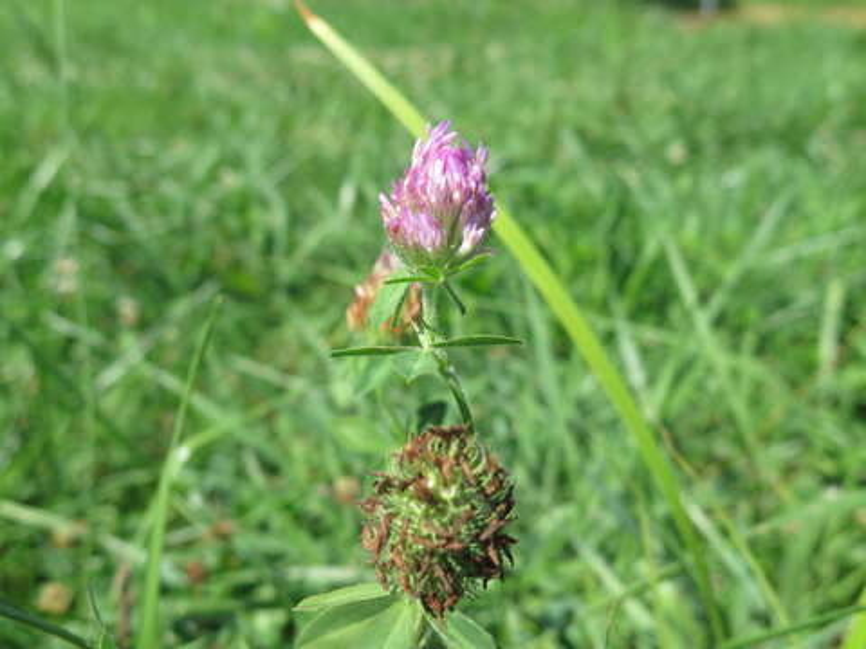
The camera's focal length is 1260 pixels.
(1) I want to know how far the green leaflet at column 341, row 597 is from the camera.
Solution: Roughly 201 mm
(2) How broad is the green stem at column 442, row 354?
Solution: Roughly 2 mm
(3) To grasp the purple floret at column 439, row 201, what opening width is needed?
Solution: Roughly 19 mm
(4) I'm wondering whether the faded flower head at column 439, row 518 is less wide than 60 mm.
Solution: Yes
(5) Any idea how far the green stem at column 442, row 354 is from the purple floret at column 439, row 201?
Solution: Roughly 26 mm
